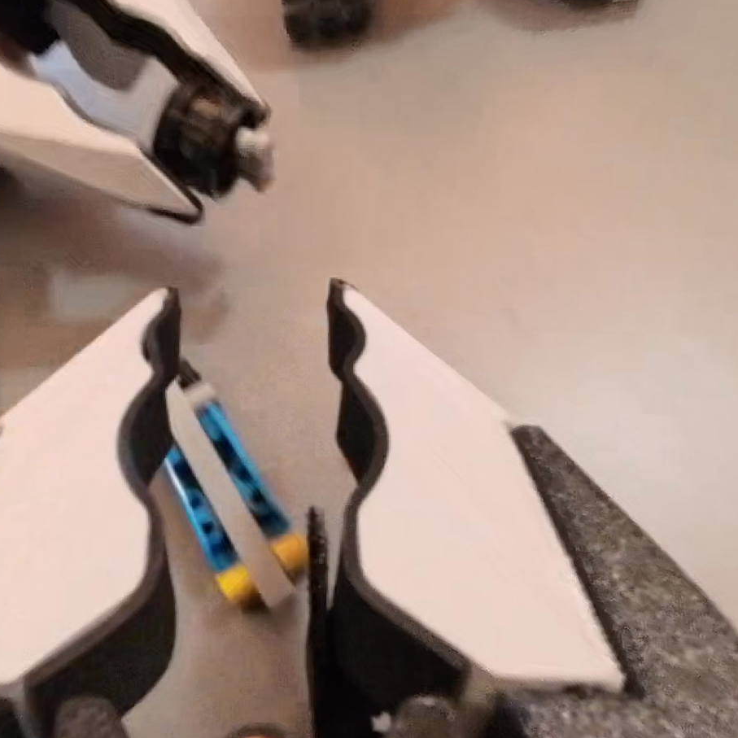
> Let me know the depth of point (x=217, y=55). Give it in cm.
About 18 centimeters.
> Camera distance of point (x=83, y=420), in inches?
About 4 inches.
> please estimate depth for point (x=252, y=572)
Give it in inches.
About 6 inches.
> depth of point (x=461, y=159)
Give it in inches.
About 10 inches.
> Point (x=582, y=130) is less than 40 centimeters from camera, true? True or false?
True.
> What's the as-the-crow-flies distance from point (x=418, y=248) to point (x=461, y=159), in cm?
About 5 centimeters.
